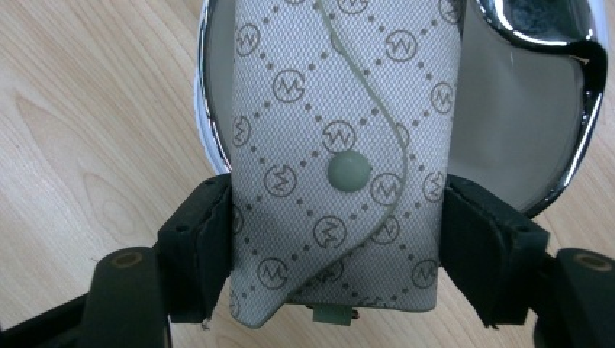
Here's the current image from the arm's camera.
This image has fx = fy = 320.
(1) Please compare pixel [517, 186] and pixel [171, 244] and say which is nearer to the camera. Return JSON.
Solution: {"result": "pixel [171, 244]"}
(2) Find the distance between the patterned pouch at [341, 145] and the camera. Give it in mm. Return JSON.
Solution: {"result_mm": 79}
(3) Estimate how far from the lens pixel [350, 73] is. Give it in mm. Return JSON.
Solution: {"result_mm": 77}
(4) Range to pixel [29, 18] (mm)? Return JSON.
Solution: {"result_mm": 178}
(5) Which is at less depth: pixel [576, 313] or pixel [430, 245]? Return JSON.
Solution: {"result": "pixel [576, 313]"}
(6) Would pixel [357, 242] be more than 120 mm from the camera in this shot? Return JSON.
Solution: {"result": false}
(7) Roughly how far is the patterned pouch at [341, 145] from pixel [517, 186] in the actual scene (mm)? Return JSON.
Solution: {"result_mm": 68}
